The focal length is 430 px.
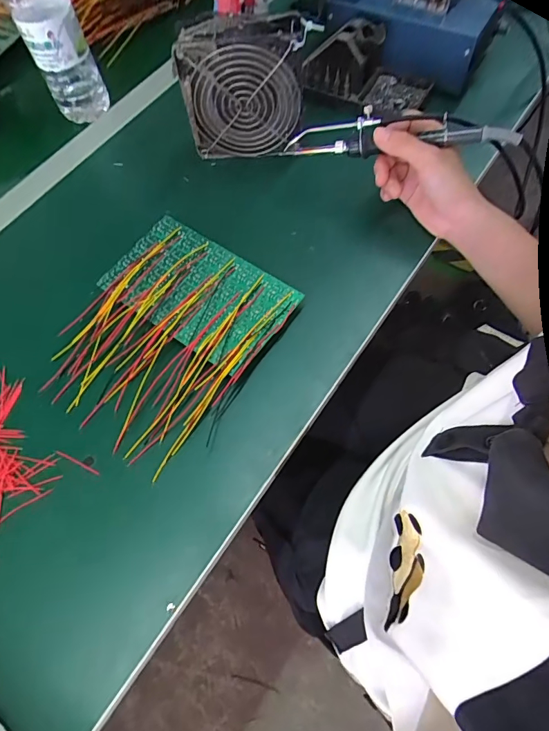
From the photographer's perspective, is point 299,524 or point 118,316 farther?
point 299,524

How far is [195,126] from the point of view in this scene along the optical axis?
45.5cm

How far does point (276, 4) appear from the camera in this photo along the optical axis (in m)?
0.643

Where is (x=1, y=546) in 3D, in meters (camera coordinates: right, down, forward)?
(-0.212, 0.141, 0.333)

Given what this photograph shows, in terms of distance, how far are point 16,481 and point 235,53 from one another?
16.60 inches

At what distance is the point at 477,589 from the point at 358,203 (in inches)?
14.41

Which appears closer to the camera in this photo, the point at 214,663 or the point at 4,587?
the point at 4,587

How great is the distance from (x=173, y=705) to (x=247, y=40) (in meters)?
1.140

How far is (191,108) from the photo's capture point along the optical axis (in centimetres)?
43.7

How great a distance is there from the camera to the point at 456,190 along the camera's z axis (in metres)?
0.379

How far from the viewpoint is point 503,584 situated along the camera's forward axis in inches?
7.26

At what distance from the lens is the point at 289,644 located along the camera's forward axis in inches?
37.35

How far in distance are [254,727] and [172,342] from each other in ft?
2.914

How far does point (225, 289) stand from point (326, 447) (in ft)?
0.717

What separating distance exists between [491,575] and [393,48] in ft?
1.816

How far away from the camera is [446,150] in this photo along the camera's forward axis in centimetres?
38.4

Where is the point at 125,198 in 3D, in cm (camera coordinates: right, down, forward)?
(-17.9, -20.1, 51.5)

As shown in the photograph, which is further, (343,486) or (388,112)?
(388,112)

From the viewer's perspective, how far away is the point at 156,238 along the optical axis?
0.435m

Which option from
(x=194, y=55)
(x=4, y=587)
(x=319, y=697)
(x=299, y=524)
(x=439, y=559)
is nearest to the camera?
(x=439, y=559)

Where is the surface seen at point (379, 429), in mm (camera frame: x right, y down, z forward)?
(113, 68, 457)

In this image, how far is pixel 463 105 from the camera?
1.704 ft

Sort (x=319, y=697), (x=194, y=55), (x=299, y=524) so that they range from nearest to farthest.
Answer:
(x=194, y=55) → (x=299, y=524) → (x=319, y=697)
